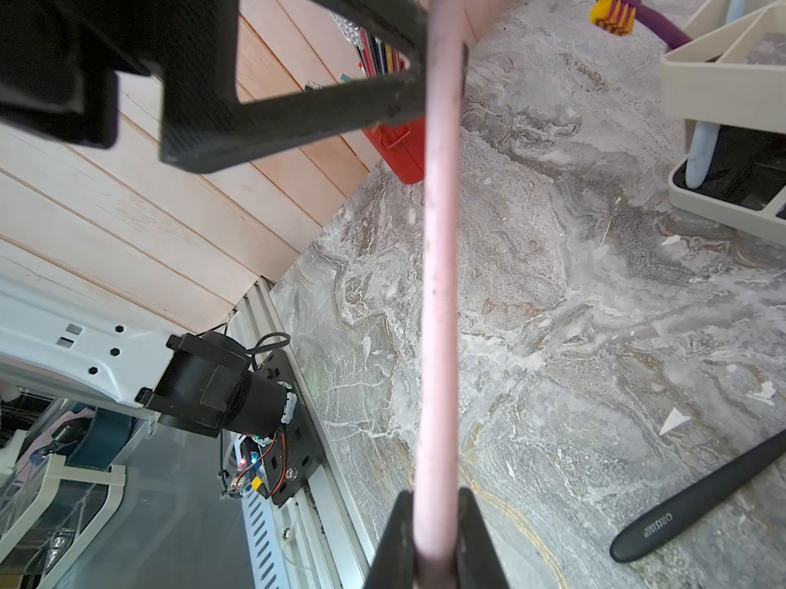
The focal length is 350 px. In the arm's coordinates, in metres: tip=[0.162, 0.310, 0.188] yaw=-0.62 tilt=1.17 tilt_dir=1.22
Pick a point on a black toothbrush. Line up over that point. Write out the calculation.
Black toothbrush: pixel (666, 521)
Spot straight below the gripper: (593, 553)
Gap right in the picture ≈ 0.044 m
Gap up in the picture ≈ 0.012 m
Picture right, in the arm's axes = (cos(yaw), sin(yaw)) = (cos(-0.62), sin(-0.62)) = (0.814, -0.581)
Picture up, in the arm's axes = (-sin(yaw), cos(yaw)) = (0.581, 0.814)
Move = gap right * picture right + gap up * picture up = 0.044 * (0.814, -0.581) + 0.012 * (0.581, 0.814) = (0.043, -0.016) m
Target = tip + move = (0.162, 0.310) + (0.043, -0.016) = (0.205, 0.294) m
Length of the move = sqrt(0.043^2 + (-0.016)^2) = 0.046 m
Lined up before moving (within 0.02 m)? 0.046 >= 0.02, so no
